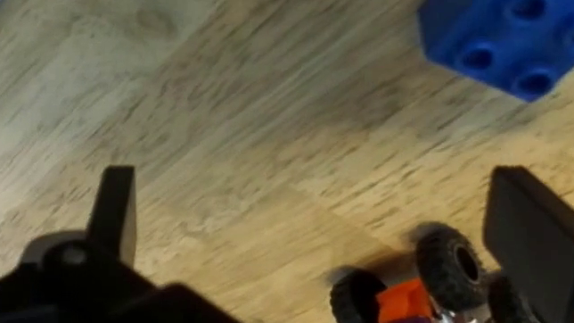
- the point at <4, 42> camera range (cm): 19
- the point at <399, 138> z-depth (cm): 21
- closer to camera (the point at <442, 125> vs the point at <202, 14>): point at <202, 14>
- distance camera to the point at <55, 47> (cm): 19
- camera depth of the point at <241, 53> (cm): 19
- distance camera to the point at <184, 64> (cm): 19
